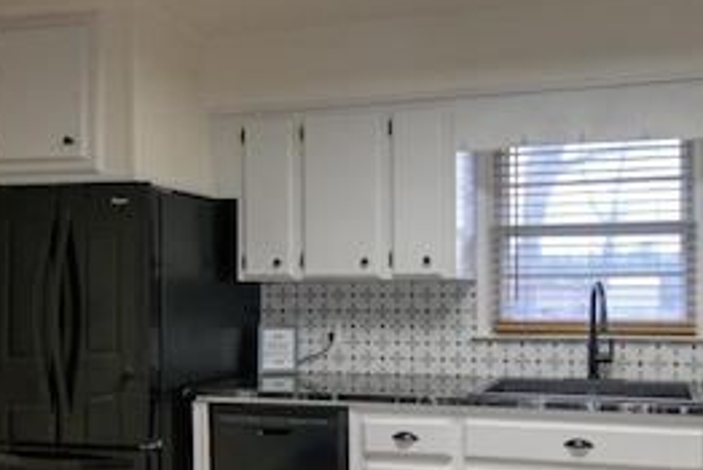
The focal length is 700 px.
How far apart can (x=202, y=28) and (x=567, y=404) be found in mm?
2262

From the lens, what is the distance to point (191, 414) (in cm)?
297

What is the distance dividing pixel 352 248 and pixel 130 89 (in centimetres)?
105

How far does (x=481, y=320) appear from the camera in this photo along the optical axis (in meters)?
3.07

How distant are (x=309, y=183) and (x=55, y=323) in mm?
1127

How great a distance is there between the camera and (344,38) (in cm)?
320

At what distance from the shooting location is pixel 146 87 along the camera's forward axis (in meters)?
3.11

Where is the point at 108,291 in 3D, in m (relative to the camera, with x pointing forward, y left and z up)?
(2.93, 0.88, -0.23)

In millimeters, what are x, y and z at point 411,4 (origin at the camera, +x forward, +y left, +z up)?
(2937, -277, 919)

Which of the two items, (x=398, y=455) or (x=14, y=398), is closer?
(x=398, y=455)

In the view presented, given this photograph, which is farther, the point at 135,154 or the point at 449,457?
the point at 135,154

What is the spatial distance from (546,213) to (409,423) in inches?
44.1

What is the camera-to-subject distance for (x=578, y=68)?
277cm

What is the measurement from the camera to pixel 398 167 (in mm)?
3031

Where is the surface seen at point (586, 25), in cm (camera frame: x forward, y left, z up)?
(276, -96, 84)

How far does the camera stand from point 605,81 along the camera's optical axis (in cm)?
271

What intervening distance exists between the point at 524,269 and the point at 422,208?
21.2 inches

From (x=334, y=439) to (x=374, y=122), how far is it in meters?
1.33

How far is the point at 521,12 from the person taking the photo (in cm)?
288

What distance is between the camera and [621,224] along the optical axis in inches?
113
